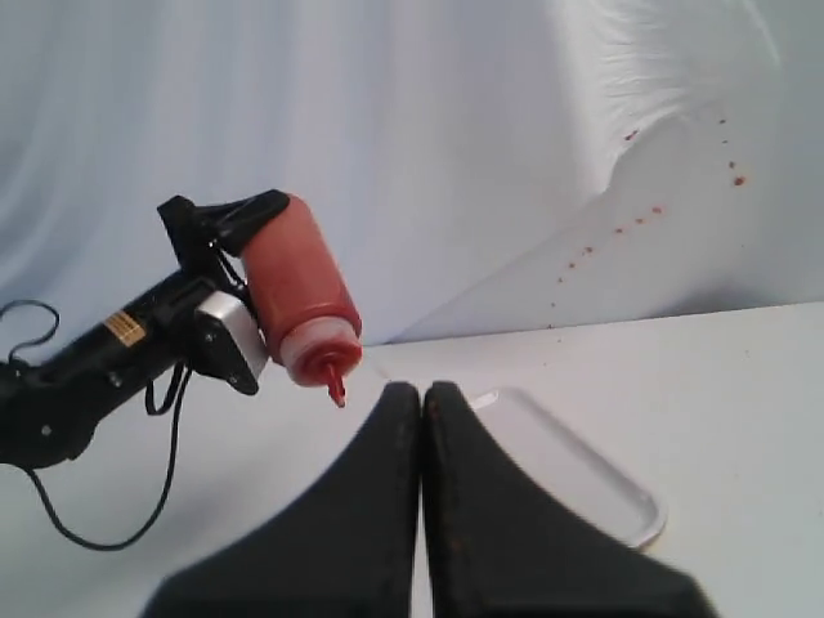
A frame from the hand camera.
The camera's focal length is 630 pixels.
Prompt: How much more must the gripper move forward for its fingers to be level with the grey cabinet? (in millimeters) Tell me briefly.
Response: I don't see a grey cabinet.

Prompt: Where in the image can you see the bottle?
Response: (x=296, y=291)

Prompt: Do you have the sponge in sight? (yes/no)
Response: No.

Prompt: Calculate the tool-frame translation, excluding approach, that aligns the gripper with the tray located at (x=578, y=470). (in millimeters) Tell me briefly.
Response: I'd say 140 mm to the right and 254 mm down.

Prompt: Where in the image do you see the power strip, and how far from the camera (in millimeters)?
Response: I can't answer that: there isn't a power strip in the photo.

